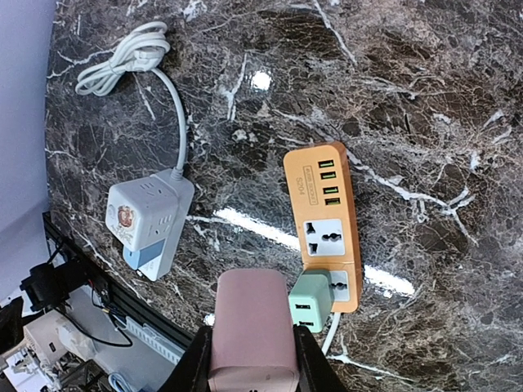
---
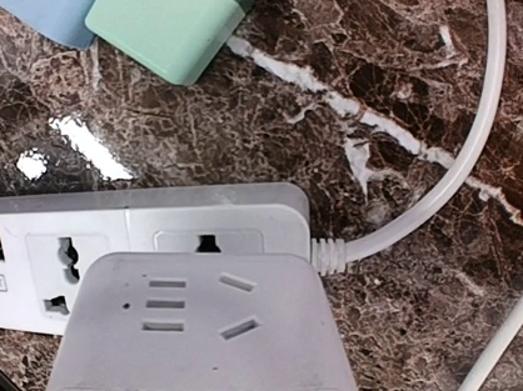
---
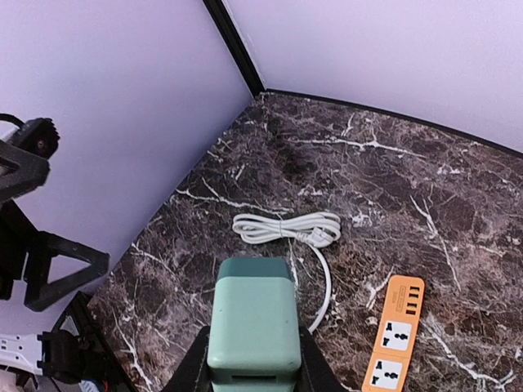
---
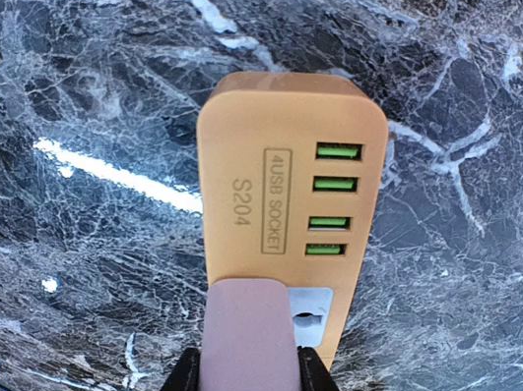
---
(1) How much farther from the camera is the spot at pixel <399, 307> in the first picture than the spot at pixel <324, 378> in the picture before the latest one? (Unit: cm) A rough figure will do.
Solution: 19 cm
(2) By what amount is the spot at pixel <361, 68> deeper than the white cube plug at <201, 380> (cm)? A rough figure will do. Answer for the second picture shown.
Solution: 8 cm
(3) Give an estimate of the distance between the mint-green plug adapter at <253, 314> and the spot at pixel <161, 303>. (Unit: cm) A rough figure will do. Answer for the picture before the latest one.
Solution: 46 cm
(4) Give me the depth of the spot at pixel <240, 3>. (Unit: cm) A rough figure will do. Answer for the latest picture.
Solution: 9 cm
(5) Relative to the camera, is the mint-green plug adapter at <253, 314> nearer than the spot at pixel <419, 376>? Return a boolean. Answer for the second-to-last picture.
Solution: true
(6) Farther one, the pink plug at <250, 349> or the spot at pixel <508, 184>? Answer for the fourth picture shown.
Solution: the spot at pixel <508, 184>
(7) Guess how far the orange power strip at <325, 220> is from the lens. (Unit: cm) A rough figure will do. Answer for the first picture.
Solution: 23 cm
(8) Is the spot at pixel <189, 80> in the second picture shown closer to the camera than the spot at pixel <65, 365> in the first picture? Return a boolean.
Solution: true
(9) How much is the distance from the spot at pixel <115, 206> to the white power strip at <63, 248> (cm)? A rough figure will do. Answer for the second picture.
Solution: 3 cm
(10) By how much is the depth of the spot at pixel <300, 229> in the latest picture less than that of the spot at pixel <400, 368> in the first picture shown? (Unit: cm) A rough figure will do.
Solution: 17 cm
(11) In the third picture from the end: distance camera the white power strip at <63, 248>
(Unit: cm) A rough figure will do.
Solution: 14 cm
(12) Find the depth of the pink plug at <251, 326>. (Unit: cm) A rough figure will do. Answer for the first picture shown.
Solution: 8 cm
